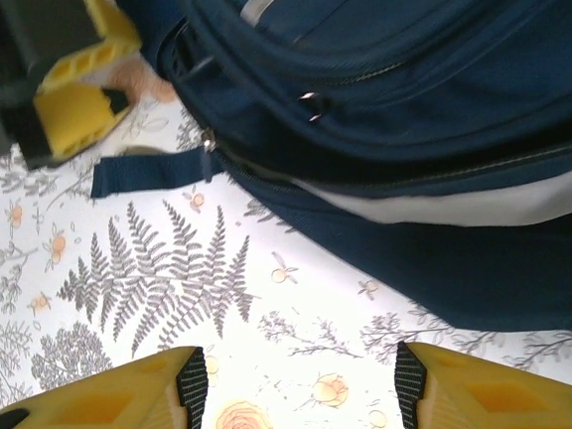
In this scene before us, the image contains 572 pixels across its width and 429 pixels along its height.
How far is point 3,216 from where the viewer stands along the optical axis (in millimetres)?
321

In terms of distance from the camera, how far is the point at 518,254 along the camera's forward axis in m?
0.16

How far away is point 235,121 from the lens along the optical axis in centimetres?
18.0

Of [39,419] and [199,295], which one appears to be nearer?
[39,419]

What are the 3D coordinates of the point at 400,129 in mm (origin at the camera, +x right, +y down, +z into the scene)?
(33, -25, 111)

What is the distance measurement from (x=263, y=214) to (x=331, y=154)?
4.05 inches

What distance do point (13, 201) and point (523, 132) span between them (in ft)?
1.19

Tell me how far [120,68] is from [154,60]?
0.08 m

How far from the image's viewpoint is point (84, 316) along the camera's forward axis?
27.0 centimetres

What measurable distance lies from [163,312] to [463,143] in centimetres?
20.7

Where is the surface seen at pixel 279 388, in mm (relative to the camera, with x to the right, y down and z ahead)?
(-3, 94, 208)

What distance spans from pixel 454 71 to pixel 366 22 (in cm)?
2.6

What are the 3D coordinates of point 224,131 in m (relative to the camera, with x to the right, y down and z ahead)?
(-0.028, -0.039, 0.181)

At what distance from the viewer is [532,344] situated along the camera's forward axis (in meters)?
0.17

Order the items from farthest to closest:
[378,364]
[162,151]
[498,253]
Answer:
[162,151], [378,364], [498,253]

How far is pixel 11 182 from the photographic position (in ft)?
1.06

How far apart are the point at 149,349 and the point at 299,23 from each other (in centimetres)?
21.3

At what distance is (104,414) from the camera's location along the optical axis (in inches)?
2.87

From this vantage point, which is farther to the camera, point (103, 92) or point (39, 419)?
point (103, 92)

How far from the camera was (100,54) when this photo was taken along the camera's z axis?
19.2cm

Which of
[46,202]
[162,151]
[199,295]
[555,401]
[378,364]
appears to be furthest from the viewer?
[46,202]

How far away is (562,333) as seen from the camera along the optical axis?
16.2cm

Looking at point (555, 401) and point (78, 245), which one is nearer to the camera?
point (555, 401)
